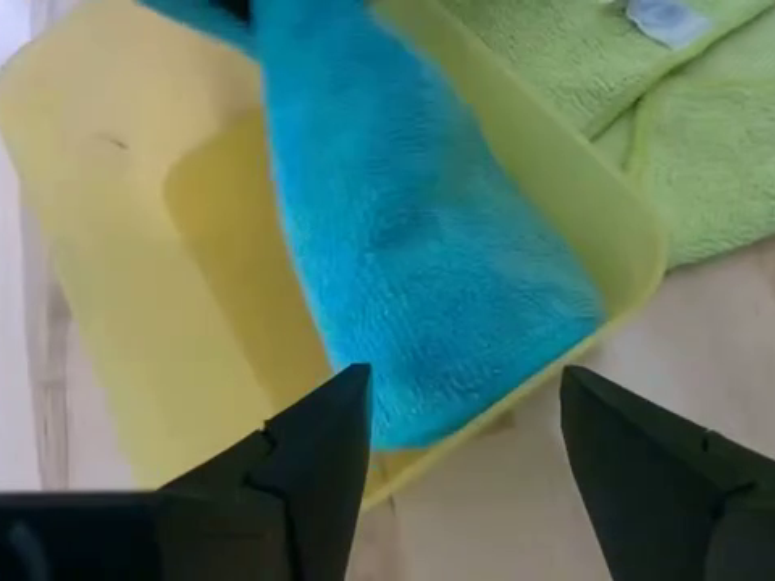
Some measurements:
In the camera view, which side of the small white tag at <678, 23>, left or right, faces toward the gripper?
Left.
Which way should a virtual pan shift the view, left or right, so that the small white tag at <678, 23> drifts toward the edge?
Left.
